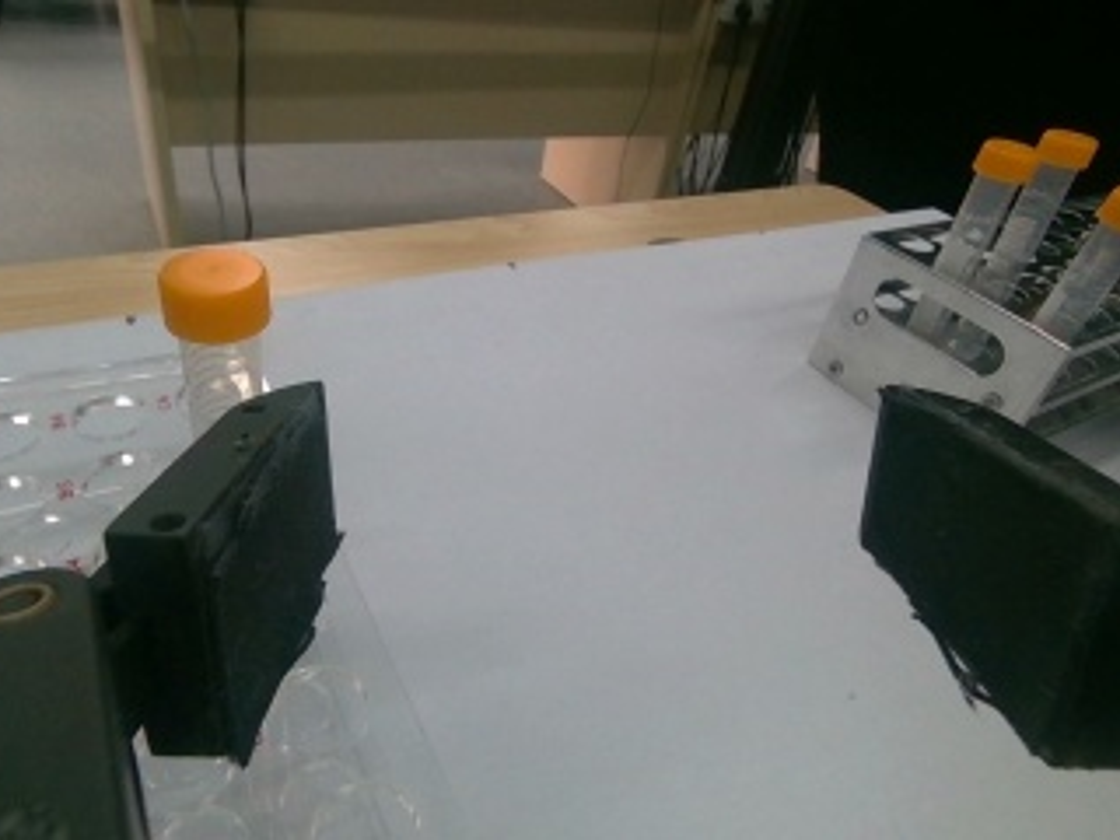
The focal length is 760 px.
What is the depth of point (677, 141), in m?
1.79
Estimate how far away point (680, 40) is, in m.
1.65
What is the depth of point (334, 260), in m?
0.45
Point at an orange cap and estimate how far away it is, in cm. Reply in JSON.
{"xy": [215, 278], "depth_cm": 15.0}
